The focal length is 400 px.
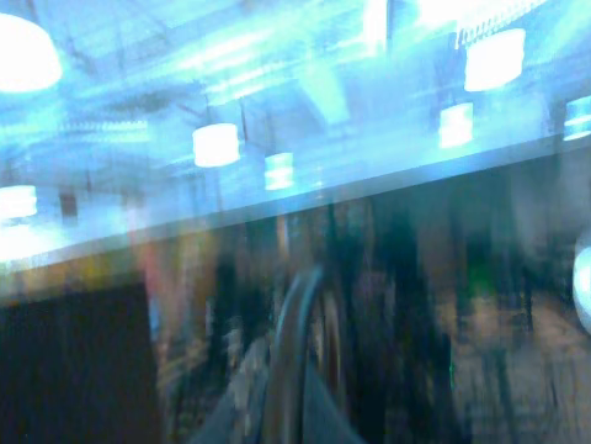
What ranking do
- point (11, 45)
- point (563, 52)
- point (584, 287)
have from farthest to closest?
point (11, 45), point (563, 52), point (584, 287)

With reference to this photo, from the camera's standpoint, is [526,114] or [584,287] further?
[526,114]

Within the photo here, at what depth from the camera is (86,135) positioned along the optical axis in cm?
68.9

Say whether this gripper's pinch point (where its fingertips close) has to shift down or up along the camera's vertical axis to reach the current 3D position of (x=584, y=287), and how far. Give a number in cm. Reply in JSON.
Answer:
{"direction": "down", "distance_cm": 3.8}

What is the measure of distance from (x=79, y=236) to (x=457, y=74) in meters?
0.700

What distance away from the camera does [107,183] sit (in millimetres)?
704

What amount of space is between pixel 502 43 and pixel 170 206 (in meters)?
0.583

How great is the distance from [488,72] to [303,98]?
27.6 centimetres

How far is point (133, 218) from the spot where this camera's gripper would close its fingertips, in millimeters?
685

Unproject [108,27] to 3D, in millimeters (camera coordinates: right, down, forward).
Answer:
(-301, -313, 629)

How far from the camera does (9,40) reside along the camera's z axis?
0.624m

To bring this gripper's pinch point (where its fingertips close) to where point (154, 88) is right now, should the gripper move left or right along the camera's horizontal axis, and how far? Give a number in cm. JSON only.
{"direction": "left", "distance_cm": 23.4}

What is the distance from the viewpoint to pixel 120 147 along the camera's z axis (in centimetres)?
69.1

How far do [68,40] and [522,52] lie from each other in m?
0.699

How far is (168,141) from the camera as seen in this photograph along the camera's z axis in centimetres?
68.4

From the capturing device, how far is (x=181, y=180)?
0.697 metres

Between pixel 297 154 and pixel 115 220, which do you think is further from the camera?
pixel 115 220

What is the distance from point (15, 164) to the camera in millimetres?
705

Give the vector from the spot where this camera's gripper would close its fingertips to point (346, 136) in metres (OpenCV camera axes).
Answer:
(0.086, -0.173, 0.555)

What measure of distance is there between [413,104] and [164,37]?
41.2cm

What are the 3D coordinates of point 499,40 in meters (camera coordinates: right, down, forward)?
(0.292, -0.261, 0.580)

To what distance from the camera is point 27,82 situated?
64.4 centimetres

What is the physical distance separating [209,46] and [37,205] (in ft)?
1.416

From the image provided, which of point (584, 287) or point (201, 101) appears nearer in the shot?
point (584, 287)

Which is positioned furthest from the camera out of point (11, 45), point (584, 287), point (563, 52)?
point (11, 45)

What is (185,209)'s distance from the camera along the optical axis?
0.705m

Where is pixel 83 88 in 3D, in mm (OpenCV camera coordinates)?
(-363, -228, 665)
